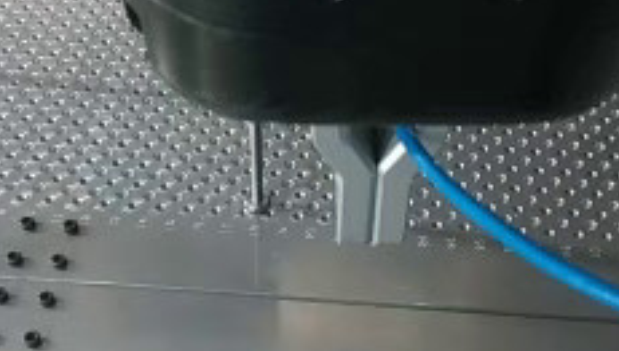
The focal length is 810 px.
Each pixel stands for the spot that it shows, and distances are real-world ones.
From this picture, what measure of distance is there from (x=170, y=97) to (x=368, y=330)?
26.7cm

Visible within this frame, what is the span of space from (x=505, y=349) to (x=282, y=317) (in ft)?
0.470

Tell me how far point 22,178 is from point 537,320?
1.243ft

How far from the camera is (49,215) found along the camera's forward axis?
1.903 ft

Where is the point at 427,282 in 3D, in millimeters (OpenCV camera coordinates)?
(80, 73, 551)

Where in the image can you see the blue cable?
[593,290]

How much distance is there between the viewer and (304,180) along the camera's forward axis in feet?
2.003

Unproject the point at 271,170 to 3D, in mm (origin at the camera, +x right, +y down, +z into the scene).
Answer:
(-28, -4, 616)

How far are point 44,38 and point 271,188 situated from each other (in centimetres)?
26.4

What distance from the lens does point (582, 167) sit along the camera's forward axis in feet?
2.066

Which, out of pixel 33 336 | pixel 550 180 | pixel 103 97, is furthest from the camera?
pixel 103 97

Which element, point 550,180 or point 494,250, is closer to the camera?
point 494,250

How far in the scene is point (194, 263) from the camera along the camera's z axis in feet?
1.822

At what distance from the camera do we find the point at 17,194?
592 mm

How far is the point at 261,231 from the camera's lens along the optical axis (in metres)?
0.577

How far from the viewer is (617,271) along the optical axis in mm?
563

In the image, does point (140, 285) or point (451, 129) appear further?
point (451, 129)

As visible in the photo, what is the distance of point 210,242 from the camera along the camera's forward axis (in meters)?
0.569
